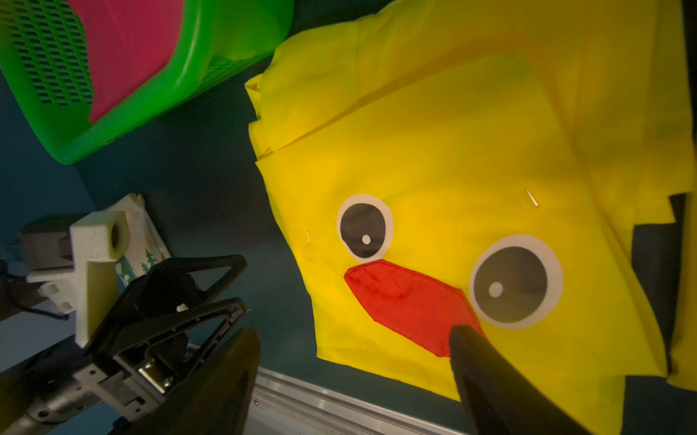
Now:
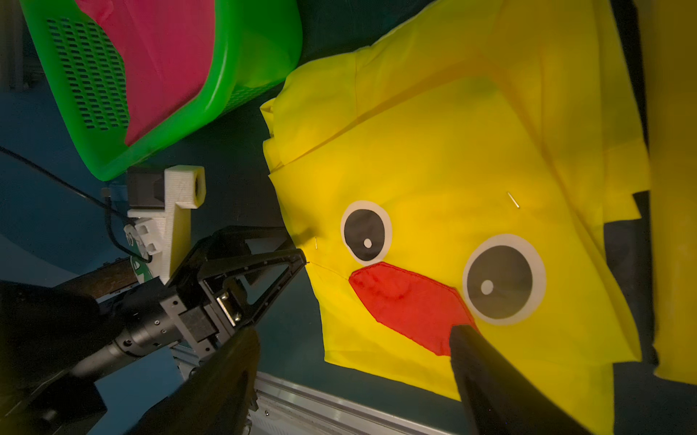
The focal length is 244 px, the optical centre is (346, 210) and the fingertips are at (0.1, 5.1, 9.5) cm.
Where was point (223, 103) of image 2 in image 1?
[198, 76]
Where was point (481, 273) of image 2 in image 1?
[490, 274]
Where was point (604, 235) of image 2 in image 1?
[633, 239]
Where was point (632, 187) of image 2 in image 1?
[670, 189]
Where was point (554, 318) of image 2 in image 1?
[568, 325]
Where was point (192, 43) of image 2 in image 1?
[161, 3]
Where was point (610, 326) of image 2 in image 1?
[632, 337]
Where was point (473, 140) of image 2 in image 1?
[493, 130]
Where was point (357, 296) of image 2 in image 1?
[353, 294]
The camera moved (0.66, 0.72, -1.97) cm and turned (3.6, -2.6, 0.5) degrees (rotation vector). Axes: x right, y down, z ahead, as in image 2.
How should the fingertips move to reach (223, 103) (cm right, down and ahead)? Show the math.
Same point in image 1: (198, 76)
Lens distortion: small
With the camera's turn undone = (198, 76) rotated by (-3.6, 2.6, -0.5) degrees = (216, 100)
Parallax in x = 216 - 223 = -7 px, too small to triangulate
Depth ≈ 15.0 cm
Right of the camera ≈ -7.6 cm
Down from the camera ≈ -6.2 cm
Offset = (right, down, depth) - fingertips = (-7.6, -6.2, 15.0) - (0.1, 5.1, 9.5) = (-7.7, -11.3, 5.5) cm
Between the fingers? no
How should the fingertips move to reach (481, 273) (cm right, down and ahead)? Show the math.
Same point in image 1: (490, 274)
Lens distortion: small
With the camera's turn undone = (490, 274) rotated by (-3.6, 2.6, -0.5) degrees = (509, 291)
Parallax in x = 509 - 481 = 28 px
Pixels from centre = 509 - 346 = 163 px
Depth = (focal length · move right - pixels from centre · move ahead) / parallax = (244 · 0.66 - 163 · (-1.97)) / 28 = (161.04 - (-321.11)) / 28 = 482.15 / 28 = 17.2 cm
Right of the camera ≈ 9.5 cm
Down from the camera ≈ 4.1 cm
Offset = (right, down, depth) - fingertips = (9.5, 4.1, 17.2) - (0.1, 5.1, 9.5) = (9.4, -1.0, 7.7) cm
Between the fingers? no
